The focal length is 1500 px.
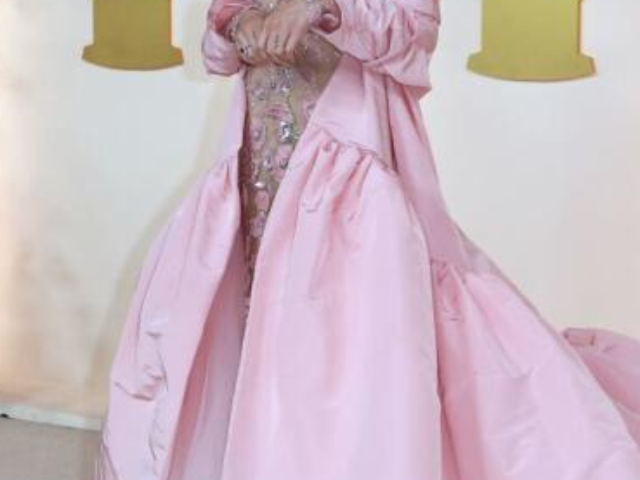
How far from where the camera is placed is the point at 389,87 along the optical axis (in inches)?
98.9

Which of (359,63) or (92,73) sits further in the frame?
(92,73)

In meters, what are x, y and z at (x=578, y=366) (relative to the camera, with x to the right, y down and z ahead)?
(0.40, 0.20, 2.33)

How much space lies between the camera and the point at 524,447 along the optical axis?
2.29m

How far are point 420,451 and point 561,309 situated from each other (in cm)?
163

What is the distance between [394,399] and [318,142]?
18.6 inches

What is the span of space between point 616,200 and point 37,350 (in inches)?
74.7

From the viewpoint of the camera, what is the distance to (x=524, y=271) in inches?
150

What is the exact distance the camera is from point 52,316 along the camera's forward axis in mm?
4559

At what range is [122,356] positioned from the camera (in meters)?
2.64

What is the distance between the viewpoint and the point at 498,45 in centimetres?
371

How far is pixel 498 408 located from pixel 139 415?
64 cm

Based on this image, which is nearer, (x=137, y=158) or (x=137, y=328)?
(x=137, y=328)

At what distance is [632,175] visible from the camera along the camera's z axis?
3623 mm

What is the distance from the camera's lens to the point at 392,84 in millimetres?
2514

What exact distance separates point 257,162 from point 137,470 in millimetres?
556

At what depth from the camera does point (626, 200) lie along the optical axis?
3.64 metres

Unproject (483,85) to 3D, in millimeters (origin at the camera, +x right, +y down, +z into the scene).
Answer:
(416, -394, 3791)

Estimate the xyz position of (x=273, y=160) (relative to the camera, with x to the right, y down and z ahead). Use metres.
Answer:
(-0.08, -0.14, 2.54)

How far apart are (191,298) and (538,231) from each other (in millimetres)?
1481
